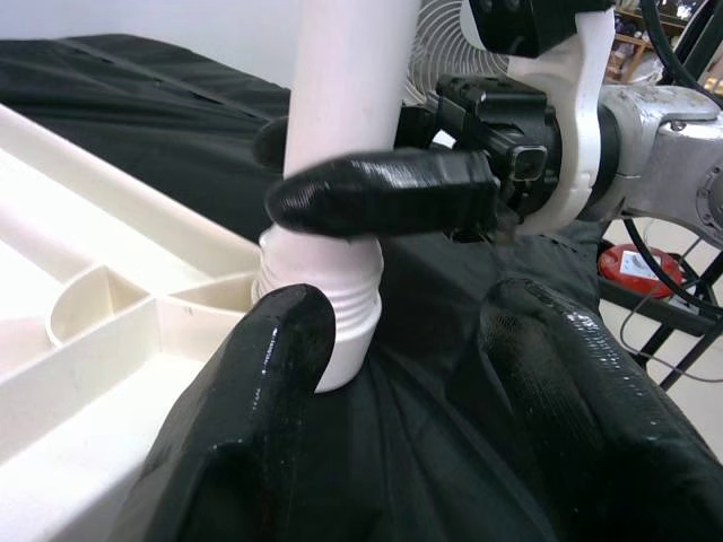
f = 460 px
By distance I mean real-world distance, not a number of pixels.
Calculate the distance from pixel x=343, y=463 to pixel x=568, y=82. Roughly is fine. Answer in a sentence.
Going straight from pixel x=343, y=463 to pixel x=568, y=82 covers 158 mm.
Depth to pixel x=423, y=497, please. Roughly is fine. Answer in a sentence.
Pixel x=423, y=497 sits 172 mm from the camera.
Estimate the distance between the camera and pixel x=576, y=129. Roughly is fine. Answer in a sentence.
Seen from the camera, pixel x=576, y=129 lies at a depth of 153 mm.
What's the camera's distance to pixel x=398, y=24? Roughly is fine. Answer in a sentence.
Seen from the camera, pixel x=398, y=24 lies at a depth of 134 mm.
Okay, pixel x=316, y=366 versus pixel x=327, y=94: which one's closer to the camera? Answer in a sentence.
In the depth comparison of pixel x=316, y=366 and pixel x=327, y=94, the closer one is pixel x=316, y=366.
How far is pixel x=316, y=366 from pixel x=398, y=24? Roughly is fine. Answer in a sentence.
Pixel x=316, y=366 and pixel x=398, y=24 sit about 104 mm from each other.
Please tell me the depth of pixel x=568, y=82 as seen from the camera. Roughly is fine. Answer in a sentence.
Pixel x=568, y=82 sits 152 mm from the camera.
